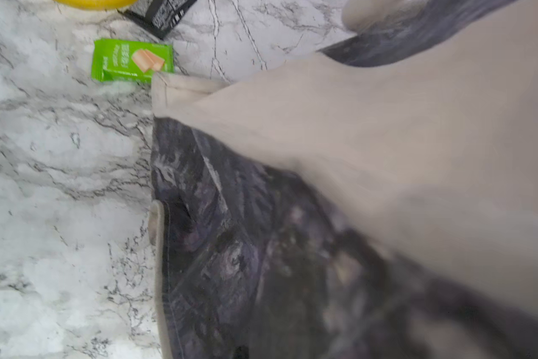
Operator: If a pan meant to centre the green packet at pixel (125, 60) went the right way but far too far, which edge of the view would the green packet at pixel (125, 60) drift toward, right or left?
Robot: right
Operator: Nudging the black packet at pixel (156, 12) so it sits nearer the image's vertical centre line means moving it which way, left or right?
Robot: right
